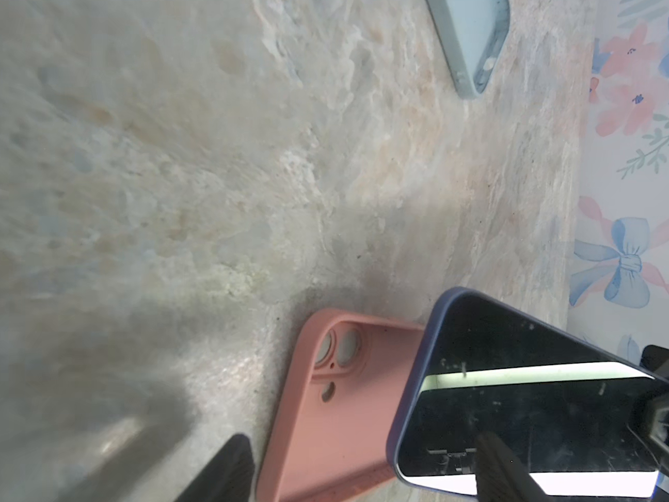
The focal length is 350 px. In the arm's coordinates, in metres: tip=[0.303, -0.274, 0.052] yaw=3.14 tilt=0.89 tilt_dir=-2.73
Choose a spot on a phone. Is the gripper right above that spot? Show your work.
Phone: pixel (504, 377)
Going straight down, the gripper lands at: (269, 396)
Offset right in the image ≈ 0.068 m
Offset up in the image ≈ -0.001 m
Image right, in the arm's axes = (cos(yaw), sin(yaw)) = (cos(3.14), sin(3.14)) = (-1.000, 0.002)
Image up, in the arm's axes = (-sin(yaw), cos(yaw)) = (-0.002, -1.000)
Move = offset right * image right + offset up * image up = 0.068 * (-1.000, 0.002) + (-0.001) * (-0.002, -1.000) = (-0.068, 0.001) m
New position = tip + move = (0.303, -0.274) + (-0.068, 0.001) = (0.235, -0.273) m
Length of the move = sqrt((-0.068)^2 + 0.001^2) = 0.068 m
Lined up (within 0.02 m)? 0.068 >= 0.02, so no
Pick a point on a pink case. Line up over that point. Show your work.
Pink case: pixel (325, 463)
Going straight down, the gripper lands at: (269, 396)
Offset right in the image ≈ 0.026 m
Offset up in the image ≈ -0.039 m
Image right, in the arm's axes = (cos(yaw), sin(yaw)) = (cos(3.14), sin(3.14)) = (-1.000, 0.002)
Image up, in the arm's axes = (-sin(yaw), cos(yaw)) = (-0.002, -1.000)
Move = offset right * image right + offset up * image up = 0.026 * (-1.000, 0.002) + (-0.039) * (-0.002, -1.000) = (-0.026, 0.039) m
New position = tip + move = (0.303, -0.274) + (-0.026, 0.039) = (0.277, -0.235) m
Length of the move = sqrt((-0.026)^2 + 0.039^2) = 0.047 m
Lined up before moving (within 0.02 m)? 0.047 >= 0.02, so no
